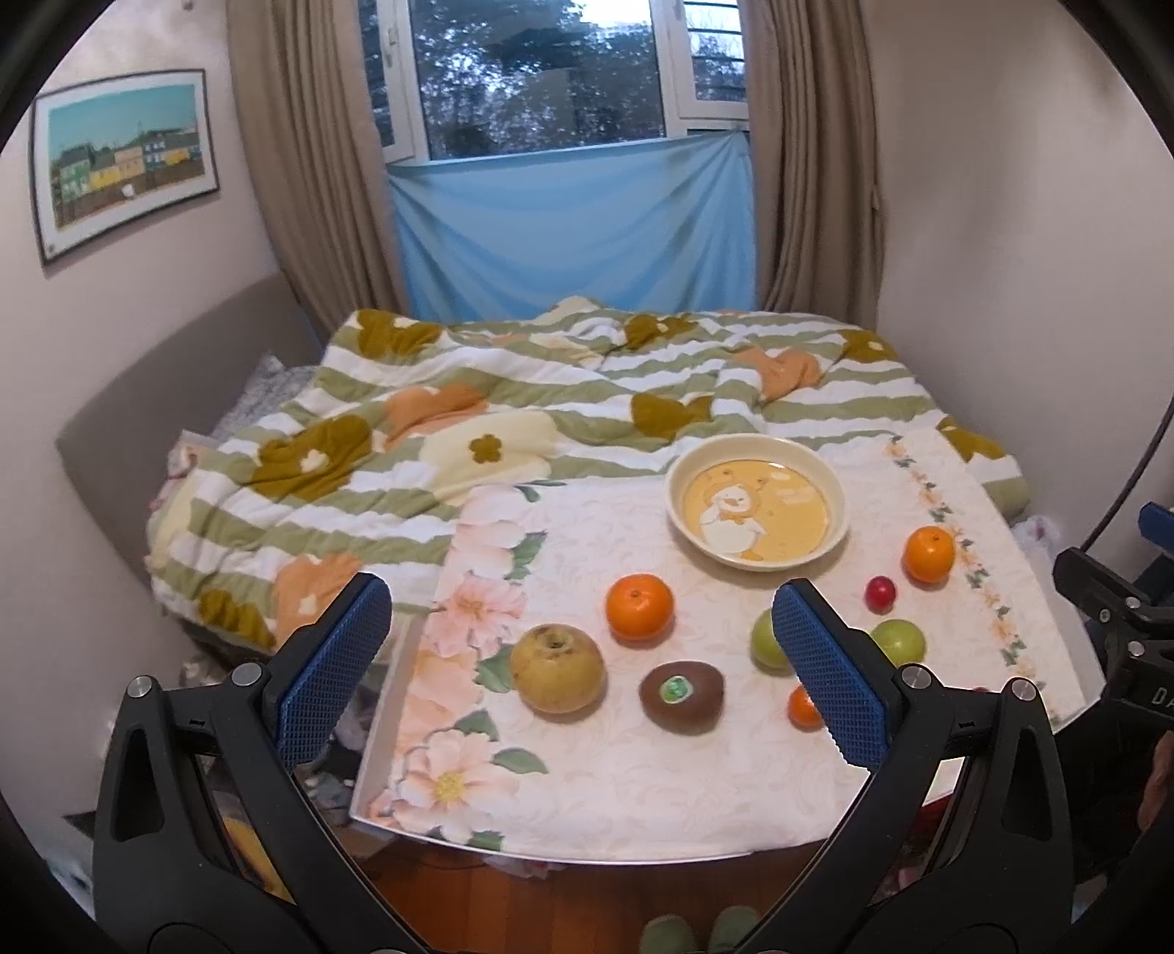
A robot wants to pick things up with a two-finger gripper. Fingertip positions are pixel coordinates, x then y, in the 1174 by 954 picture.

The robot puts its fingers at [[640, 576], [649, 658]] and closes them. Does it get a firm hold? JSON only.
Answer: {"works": true}

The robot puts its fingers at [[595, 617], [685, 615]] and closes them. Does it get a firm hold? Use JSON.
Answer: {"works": true}

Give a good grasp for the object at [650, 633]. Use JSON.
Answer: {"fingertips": [[596, 616], [685, 612]]}

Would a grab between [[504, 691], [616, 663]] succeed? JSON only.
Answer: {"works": true}

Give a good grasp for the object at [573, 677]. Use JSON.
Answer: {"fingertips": [[504, 691], [613, 653]]}

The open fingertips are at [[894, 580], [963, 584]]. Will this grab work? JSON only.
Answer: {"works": false, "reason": "slips"}

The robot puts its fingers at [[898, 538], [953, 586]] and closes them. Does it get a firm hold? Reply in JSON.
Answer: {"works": true}

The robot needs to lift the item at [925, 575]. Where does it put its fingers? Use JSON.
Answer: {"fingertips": [[897, 542], [955, 581]]}

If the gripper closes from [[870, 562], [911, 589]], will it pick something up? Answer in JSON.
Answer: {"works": false, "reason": "misses"}

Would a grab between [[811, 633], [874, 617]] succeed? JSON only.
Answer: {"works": false, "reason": "misses"}

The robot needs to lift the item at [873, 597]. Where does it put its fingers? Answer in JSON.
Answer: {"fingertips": [[856, 583], [900, 611]]}

